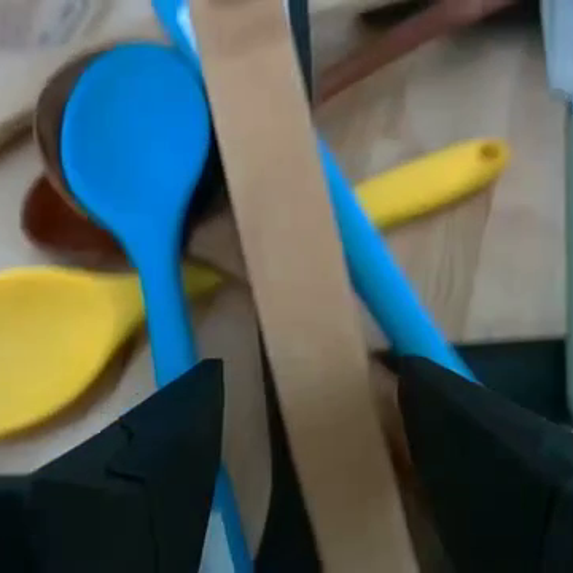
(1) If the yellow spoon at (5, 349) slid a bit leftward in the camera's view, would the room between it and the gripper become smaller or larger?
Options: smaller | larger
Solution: larger
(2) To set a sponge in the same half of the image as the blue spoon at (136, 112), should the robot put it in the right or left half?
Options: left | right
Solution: left
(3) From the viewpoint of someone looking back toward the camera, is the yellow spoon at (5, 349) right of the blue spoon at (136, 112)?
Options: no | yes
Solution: yes
